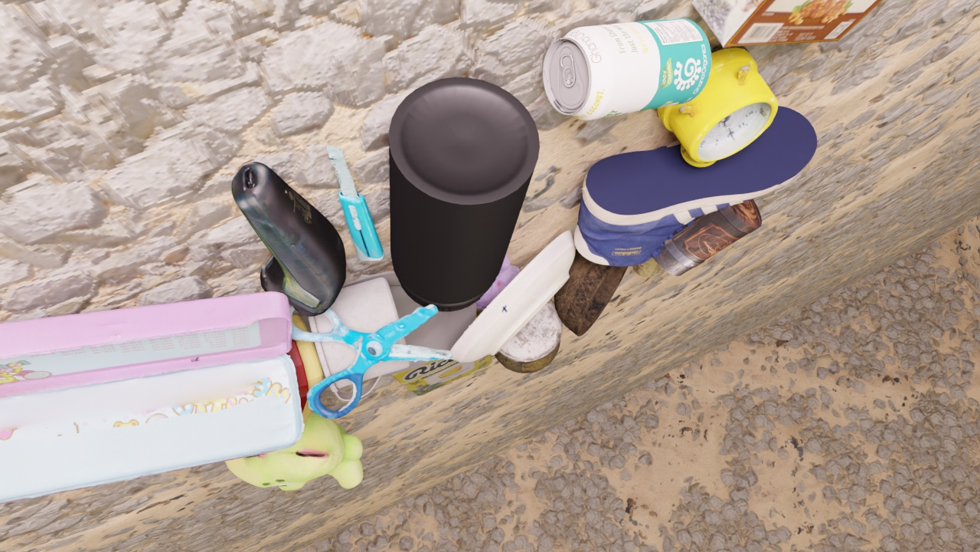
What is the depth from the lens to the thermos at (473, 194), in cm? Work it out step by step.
Edges: (457, 77), (457, 310)
Real span across the view ≈ 16.1 cm
Span in pixels = 310 - 77 = 233 px
Focal length ≈ 700 px
Depth = focal length · real span / span in pixels = 700 · 16.1 / 233 = 48.4 cm
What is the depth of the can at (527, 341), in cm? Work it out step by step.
Edges: (502, 365), (556, 311)
Real span across the view ≈ 9.4 cm
Span in pixels = √((556 - 502)² + (365 - 311)²) = 76 px
Depth = focal length · real span / span in pixels = 700 · 9.4 / 76 = 86.6 cm
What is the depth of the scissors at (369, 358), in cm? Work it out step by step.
Edges: (324, 417), (449, 350)
Real span across the view ≈ 10.8 cm
Span in pixels = √((449 - 324)² + (417 - 350)²) = 142 px
Depth = focal length · real span / span in pixels = 700 · 10.8 / 142 = 53.2 cm
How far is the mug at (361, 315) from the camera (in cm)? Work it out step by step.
Edges: (347, 283), (377, 377)
Real span across the view ≈ 8.4 cm
Span in pixels = √((377 - 347)² + (377 - 283)²) = 99 px
Depth = focal length · real span / span in pixels = 700 · 8.4 / 99 = 59.4 cm
